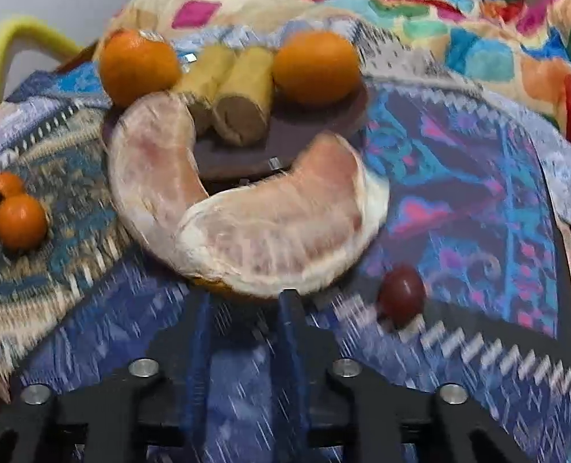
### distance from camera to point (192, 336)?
Looks like 3.5 inches.

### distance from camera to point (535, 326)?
Looks like 5.4 inches.

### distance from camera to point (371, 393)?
Looks like 2.8 inches.

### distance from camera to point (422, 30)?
Looks like 18.8 inches.

